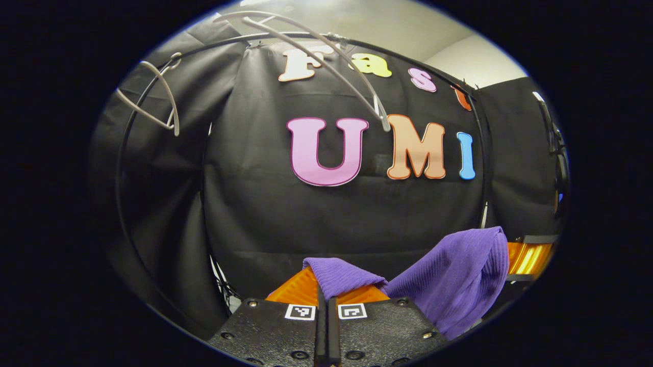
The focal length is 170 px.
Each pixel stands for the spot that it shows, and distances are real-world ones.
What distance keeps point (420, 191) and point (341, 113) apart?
46.5 centimetres

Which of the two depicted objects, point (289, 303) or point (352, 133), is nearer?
point (289, 303)

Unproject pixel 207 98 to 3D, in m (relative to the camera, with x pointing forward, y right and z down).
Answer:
(0.404, -0.450, -0.383)

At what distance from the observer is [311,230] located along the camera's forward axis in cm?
55.2

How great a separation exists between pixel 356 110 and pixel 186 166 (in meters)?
0.67

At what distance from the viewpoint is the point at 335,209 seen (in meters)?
0.56

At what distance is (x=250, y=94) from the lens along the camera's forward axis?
54.4cm

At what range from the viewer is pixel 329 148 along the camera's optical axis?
0.57m

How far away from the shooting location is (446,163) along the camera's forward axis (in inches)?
22.49

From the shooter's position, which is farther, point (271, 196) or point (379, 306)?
point (271, 196)

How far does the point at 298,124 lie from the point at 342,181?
0.29m

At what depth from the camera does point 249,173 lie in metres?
0.53

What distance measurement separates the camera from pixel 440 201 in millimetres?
583

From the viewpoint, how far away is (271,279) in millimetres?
518

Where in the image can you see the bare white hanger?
[317, 56]

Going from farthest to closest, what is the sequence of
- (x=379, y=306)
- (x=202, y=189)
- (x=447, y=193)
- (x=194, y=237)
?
(x=447, y=193), (x=202, y=189), (x=194, y=237), (x=379, y=306)

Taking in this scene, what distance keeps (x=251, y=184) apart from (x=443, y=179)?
2.538 ft

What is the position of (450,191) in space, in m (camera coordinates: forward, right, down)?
(0.583, 0.567, 0.023)
